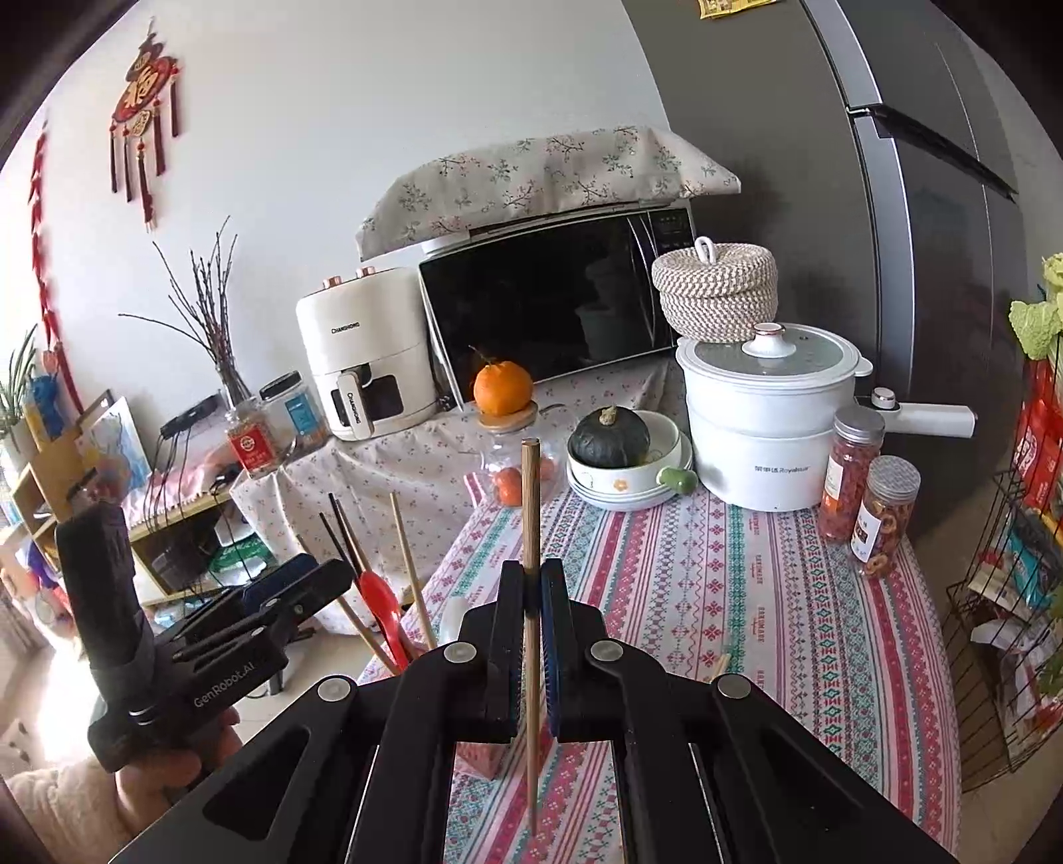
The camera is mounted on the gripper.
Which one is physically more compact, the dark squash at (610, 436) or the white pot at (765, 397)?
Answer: The dark squash
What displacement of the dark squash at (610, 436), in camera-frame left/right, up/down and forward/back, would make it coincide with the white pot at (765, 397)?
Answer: 5.2 inches right, 1.2 inches up, 5.6 inches back
